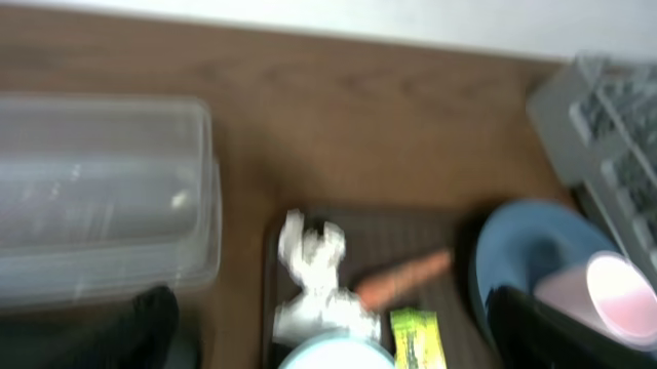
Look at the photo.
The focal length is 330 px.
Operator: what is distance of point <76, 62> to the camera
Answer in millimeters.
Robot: approximately 409 mm
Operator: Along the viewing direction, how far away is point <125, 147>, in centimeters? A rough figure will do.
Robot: approximately 37 cm
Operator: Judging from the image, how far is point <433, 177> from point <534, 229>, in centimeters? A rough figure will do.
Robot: approximately 13 cm
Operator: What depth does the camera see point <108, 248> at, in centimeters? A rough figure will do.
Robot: approximately 31 cm
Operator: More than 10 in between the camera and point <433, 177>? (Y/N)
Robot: Y
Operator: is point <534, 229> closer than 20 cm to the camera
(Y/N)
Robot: N
